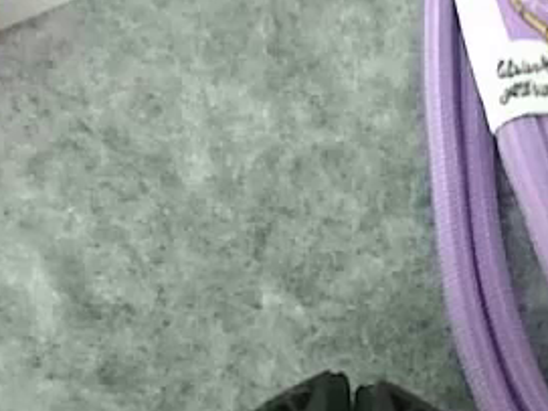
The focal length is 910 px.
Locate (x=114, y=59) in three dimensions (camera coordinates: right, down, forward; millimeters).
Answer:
(-24, -22, 146)

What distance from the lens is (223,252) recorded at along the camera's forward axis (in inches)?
5.45

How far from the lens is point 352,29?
0.462ft

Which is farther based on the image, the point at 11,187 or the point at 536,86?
the point at 11,187

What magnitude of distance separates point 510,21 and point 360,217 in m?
0.04

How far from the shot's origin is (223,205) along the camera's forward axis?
14.0 centimetres

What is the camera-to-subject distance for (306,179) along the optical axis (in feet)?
0.45

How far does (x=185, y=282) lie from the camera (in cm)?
13.9

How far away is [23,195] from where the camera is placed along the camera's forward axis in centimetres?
14.4

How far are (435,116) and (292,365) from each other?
0.138ft

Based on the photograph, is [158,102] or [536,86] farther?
[158,102]

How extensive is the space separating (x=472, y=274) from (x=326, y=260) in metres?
0.02

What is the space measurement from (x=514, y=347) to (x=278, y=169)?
4.4cm

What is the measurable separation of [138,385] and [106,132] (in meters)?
0.04

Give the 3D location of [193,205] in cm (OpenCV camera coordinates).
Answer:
(-1.2, 0.0, 14.0)

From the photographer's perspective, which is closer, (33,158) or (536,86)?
(536,86)

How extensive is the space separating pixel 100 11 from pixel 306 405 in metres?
0.07

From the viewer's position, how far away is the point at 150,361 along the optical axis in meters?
0.14

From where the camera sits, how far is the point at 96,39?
0.480 feet

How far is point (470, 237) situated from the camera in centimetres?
12.8

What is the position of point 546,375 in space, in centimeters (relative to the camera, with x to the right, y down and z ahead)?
(4.0, 2.5, 12.9)
